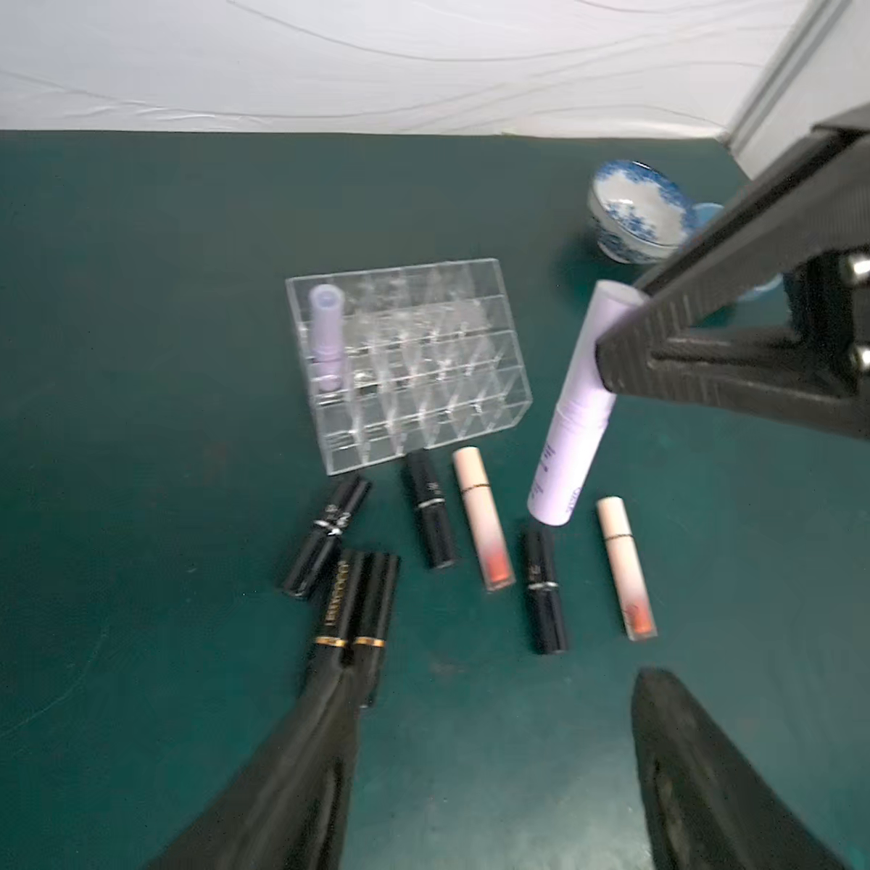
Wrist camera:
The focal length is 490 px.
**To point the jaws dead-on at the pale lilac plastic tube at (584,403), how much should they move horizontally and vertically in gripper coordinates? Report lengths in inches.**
Right: 1.1 in / up: 1.0 in.

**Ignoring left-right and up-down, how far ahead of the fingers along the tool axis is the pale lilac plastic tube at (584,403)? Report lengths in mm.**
74 mm.

